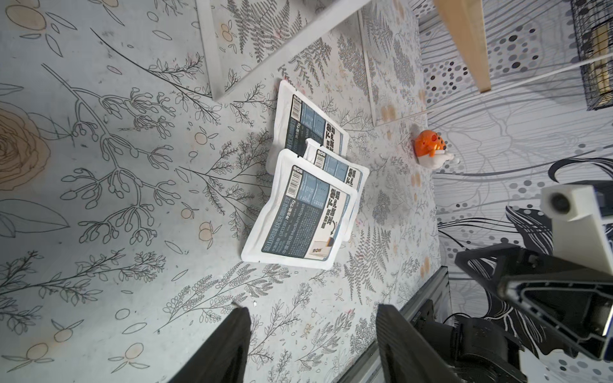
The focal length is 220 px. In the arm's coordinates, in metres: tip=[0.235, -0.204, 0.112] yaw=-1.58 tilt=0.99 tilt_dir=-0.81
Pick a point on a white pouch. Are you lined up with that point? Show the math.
White pouch: pixel (298, 229)
Going straight down, the gripper lands at: (310, 314)
Gap right in the image ~ 0.077 m (measured in the arm's xy plane; from this camera angle, the point appears left of the landing spot)
Gap up in the image ~ 0.035 m
Image right, in the arm's axes = (cos(yaw), sin(yaw)) = (cos(-1.58), sin(-1.58)) = (-0.009, -1.000)
Image up, in the arm's axes = (-sin(yaw), cos(yaw)) = (1.000, -0.009)
Move = gap right * image right + gap up * image up = 0.077 * (-0.009, -1.000) + 0.035 * (1.000, -0.009) = (0.034, -0.077) m
Goal = tip + move = (0.235, -0.204) + (0.034, -0.077) = (0.269, -0.281) m
Distance to move = sqrt(0.034**2 + (-0.077)**2) = 0.084 m
Lined up (within 0.02 m)? 0.084 >= 0.02, so no
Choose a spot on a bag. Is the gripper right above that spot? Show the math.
Bag: pixel (301, 121)
Going straight down, the gripper lands at: (310, 314)
Gap right in the image ~ 0.084 m (measured in the arm's xy plane; from this camera angle, the point appears left of the landing spot)
Gap up in the image ~ 0.145 m
Image right, in the arm's axes = (cos(yaw), sin(yaw)) = (cos(-1.58), sin(-1.58)) = (-0.009, -1.000)
Image up, in the arm's axes = (-sin(yaw), cos(yaw)) = (1.000, -0.009)
Move = gap right * image right + gap up * image up = 0.084 * (-0.009, -1.000) + 0.145 * (1.000, -0.009) = (0.144, -0.085) m
Goal = tip + move = (0.235, -0.204) + (0.144, -0.085) = (0.379, -0.289) m
Distance to move = sqrt(0.144**2 + (-0.085)**2) = 0.167 m
Lined up (within 0.02 m)? 0.167 >= 0.02, so no
